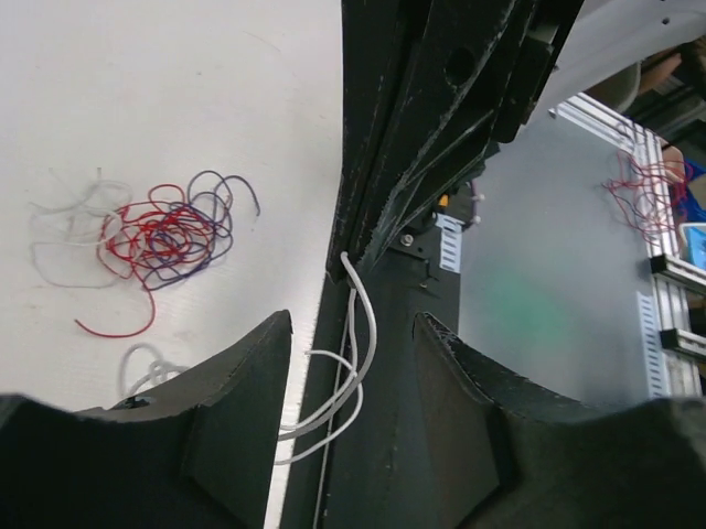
Compare the depth of the spot at pixel (356,88) and the spot at pixel (149,319); which is closer to the camera?
spot at pixel (356,88)
What depth does the camera see the spot at pixel (183,399) at, in cm? Digits only.
7.5
Any idea how far the spot at pixel (307,19) is from the spot at pixel (247,106), in cm? Digits only.
17.4
Find the depth of the spot at pixel (247,106). [cm] Digits only.
47.6
How far into the scene is the spot at pixel (228,436), counting from the camera, in cm? Digits only.
7.7
Distance of the spot at pixel (307,19) from the lens, in cm? Digits only.
55.5
From where this photo was taken, how far away is the spot at pixel (551,125), in cm? Digits only.
70.8
What's the 3D distance the spot at pixel (149,319) to the spot at pixel (183,399), in cm? Digits only.
32.7
